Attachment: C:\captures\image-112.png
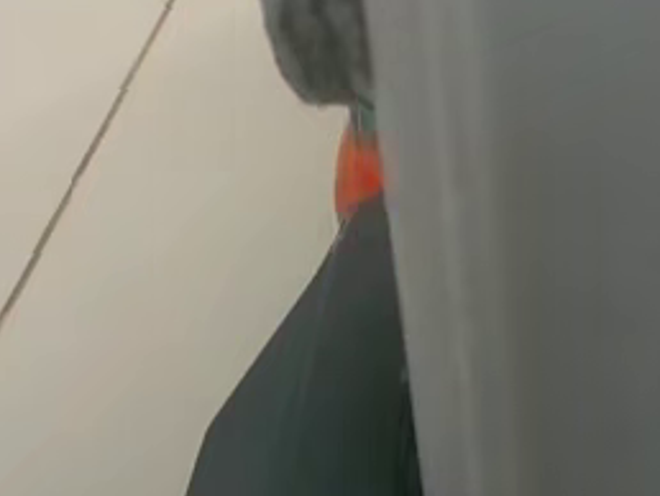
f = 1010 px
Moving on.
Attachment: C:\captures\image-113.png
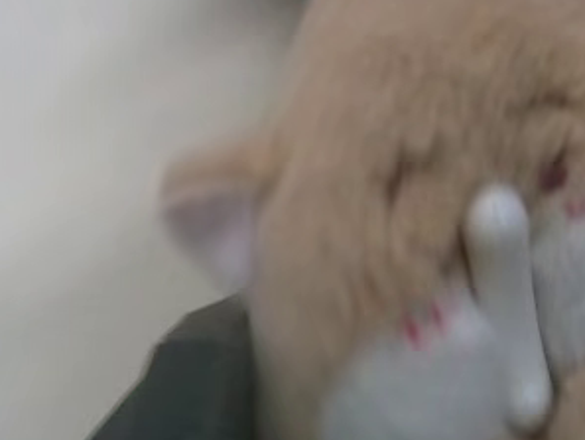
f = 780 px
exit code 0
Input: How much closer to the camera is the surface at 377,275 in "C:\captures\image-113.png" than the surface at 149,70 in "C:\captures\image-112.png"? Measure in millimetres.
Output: 361 millimetres
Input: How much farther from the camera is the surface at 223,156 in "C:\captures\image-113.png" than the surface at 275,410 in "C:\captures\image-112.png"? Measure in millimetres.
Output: 24 millimetres
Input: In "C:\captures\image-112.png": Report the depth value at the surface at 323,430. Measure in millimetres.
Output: 64 millimetres
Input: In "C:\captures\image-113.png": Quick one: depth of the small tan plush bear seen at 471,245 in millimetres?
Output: 76 millimetres
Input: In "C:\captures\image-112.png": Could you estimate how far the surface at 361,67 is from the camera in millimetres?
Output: 63 millimetres
